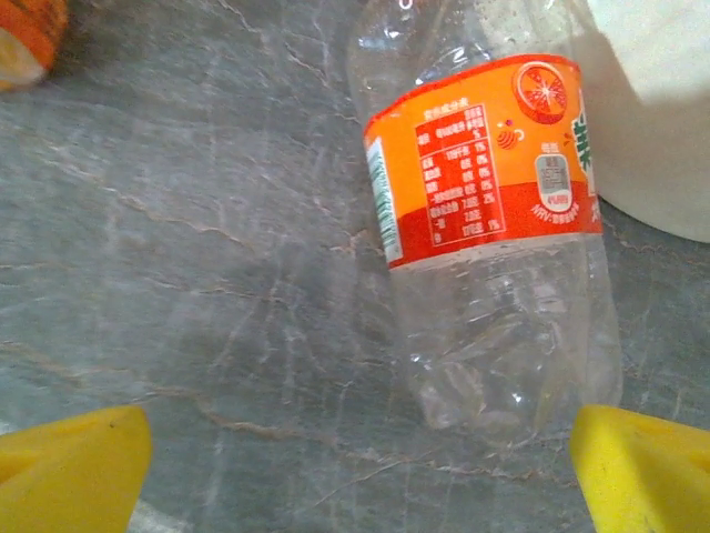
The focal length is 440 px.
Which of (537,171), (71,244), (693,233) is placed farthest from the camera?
(693,233)

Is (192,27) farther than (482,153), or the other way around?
(192,27)

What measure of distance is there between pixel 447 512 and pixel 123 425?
11.1cm

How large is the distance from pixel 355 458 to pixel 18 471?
0.09 m

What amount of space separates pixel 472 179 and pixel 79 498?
0.319 feet

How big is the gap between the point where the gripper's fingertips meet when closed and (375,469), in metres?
0.06

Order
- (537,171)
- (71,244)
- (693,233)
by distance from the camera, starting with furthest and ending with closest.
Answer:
(693,233)
(71,244)
(537,171)

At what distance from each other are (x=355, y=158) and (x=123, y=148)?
0.07m

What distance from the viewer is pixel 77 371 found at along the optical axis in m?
0.13

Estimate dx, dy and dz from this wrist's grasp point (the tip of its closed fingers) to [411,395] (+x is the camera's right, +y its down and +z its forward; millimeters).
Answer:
(17, 9, 51)

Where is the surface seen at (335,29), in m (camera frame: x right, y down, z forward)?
(-0.008, -0.079, 0.146)

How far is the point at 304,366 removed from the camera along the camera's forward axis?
0.457 feet

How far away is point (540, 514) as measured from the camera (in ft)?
0.49

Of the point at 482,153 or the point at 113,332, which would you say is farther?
the point at 113,332

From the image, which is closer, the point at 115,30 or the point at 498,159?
the point at 498,159

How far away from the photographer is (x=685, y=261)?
0.17m

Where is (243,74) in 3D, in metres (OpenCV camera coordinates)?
(-0.038, -0.061, 0.140)

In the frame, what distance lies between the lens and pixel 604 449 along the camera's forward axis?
83 millimetres

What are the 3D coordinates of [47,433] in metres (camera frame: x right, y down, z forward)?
(-0.055, 0.030, 0.076)

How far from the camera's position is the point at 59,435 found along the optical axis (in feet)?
0.25

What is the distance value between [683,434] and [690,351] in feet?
0.36

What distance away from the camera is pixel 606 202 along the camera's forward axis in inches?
6.29

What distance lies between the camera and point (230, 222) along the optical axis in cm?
13.8

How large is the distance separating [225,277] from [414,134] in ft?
0.24

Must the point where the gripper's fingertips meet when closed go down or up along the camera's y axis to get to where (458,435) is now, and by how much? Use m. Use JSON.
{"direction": "down", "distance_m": 0.023}

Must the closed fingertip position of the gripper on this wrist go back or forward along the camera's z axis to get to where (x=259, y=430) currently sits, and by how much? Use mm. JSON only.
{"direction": "forward", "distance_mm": 43}

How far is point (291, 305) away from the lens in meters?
0.14
